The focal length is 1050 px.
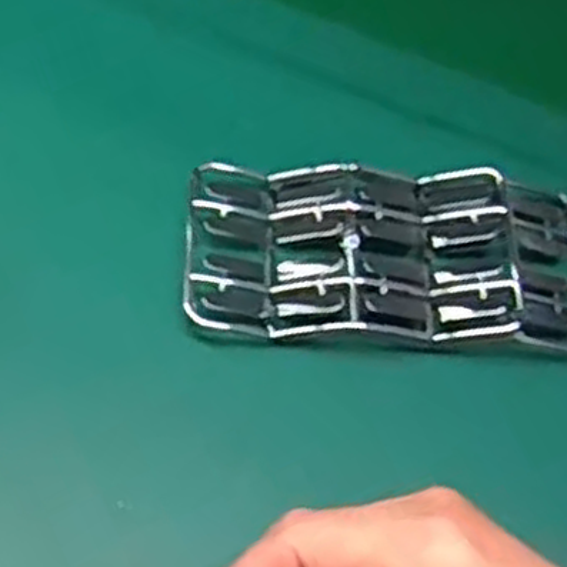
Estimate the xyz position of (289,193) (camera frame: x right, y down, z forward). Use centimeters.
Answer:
(0.3, -4.3, 50.0)

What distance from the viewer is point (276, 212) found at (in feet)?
1.625

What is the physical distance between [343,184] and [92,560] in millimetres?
207

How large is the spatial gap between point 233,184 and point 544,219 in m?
0.147

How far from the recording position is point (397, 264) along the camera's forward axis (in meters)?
0.485

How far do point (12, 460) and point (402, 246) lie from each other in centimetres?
20.1

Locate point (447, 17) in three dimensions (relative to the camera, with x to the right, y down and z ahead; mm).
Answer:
(113, -183, 741)

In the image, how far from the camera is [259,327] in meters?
0.462

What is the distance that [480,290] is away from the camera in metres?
0.472

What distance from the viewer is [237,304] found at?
18.35 inches

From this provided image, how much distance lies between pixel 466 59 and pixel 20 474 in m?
0.465

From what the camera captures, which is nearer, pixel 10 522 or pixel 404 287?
pixel 10 522

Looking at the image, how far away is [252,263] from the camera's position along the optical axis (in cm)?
47.8

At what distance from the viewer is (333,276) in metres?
0.471

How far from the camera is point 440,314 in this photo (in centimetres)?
47.1

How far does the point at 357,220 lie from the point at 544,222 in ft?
0.294

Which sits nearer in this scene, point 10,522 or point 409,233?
point 10,522

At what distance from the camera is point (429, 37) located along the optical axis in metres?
0.747

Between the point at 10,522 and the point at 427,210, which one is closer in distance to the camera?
the point at 10,522

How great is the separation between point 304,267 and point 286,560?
19.2cm

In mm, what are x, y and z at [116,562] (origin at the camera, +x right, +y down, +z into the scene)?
(-71, 118, 436)
